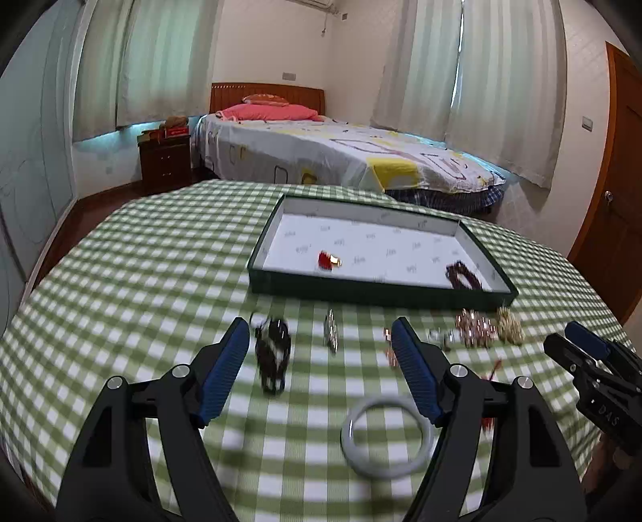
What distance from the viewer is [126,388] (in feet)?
0.183

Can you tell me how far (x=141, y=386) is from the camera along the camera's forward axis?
62 mm

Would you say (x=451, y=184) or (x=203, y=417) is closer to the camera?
(x=203, y=417)

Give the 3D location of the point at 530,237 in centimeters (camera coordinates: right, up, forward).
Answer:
(152.0, 15.4, 131.8)

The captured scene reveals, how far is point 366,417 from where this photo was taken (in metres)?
0.155

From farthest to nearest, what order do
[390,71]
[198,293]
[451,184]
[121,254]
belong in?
[390,71] > [451,184] > [121,254] > [198,293]

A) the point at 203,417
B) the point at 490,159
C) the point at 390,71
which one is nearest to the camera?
the point at 203,417

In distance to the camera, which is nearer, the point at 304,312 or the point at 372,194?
the point at 304,312

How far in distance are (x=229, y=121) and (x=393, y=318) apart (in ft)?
6.481

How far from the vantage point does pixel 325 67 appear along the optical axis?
2366mm

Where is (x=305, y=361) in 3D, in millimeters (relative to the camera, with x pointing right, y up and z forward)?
(-13, -85, 194)

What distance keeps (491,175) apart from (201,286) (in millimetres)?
1710

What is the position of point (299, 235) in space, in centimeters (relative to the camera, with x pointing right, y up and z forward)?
(-3.2, 3.5, 36.1)

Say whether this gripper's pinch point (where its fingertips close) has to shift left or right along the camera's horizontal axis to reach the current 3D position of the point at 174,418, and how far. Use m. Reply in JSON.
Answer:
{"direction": "left", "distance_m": 0.041}

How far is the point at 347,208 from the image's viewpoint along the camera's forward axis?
16.21 inches

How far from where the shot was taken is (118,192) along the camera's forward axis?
1683mm

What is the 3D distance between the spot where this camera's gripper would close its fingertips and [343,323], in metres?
0.109

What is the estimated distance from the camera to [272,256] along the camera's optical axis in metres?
0.310

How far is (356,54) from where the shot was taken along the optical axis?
198.1 centimetres

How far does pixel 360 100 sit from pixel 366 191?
221.2 centimetres

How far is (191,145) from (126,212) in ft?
6.599

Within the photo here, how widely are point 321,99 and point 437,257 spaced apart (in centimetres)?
293.5

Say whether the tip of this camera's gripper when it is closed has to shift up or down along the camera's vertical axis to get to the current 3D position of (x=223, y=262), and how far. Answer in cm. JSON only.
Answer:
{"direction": "up", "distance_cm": 3.1}

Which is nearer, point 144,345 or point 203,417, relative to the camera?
point 203,417

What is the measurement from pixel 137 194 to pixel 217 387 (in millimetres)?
2317

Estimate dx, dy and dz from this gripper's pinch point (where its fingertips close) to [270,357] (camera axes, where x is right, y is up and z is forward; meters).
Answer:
(-0.040, -0.044, 0.053)

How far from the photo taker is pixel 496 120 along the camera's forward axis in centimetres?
118.2
